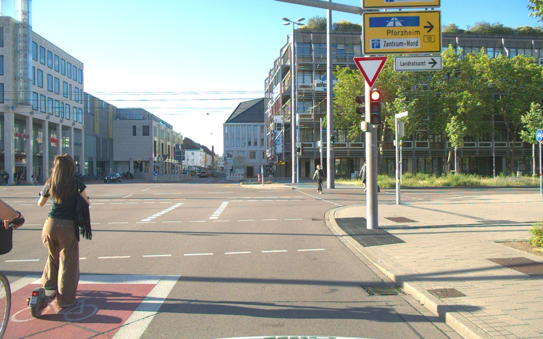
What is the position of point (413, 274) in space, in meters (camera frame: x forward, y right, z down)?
(6.43, 1.95, 1.45)

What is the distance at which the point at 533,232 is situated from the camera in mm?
8282

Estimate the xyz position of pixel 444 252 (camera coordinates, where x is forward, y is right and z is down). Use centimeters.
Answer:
(786, 290, 141)

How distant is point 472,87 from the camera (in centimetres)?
5792

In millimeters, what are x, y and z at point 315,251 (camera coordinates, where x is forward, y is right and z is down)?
(8344, 723, 1478)

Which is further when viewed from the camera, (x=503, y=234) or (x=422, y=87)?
(x=422, y=87)

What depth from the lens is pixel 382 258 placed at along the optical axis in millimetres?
7729

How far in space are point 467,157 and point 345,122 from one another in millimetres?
26767

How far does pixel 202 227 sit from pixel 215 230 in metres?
0.62

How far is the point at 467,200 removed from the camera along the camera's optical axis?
64.9 ft

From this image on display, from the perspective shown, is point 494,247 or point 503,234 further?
point 503,234

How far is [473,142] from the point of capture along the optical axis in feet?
230

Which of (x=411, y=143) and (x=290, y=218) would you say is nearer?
(x=290, y=218)

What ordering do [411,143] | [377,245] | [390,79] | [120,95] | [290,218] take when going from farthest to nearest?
[411,143] > [390,79] > [120,95] > [290,218] > [377,245]

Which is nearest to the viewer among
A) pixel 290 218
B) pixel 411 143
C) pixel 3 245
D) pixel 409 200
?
pixel 3 245

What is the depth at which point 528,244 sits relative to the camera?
848 centimetres

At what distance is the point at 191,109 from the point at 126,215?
2034cm

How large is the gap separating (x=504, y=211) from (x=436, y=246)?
7107 millimetres

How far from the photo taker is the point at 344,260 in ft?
24.7

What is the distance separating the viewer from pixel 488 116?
2456 inches

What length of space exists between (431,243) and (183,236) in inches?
204

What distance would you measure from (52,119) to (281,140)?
36826mm

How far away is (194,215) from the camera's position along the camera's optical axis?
14242 millimetres
